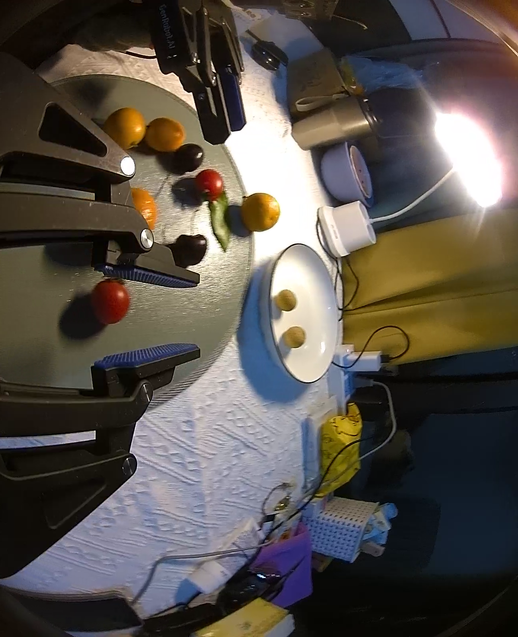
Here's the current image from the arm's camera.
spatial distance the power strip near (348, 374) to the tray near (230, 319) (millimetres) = 276
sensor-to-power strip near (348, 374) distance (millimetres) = 412
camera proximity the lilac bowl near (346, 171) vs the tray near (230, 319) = tray
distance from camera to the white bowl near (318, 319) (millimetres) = 364
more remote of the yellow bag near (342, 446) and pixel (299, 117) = pixel (299, 117)
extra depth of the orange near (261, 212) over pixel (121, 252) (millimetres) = 164
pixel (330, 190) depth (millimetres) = 448
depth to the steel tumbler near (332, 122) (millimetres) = 316
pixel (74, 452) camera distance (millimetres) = 48
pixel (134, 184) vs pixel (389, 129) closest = pixel (134, 184)
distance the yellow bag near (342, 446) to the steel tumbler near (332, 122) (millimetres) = 529
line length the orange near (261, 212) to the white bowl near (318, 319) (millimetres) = 191
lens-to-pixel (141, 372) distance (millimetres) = 75
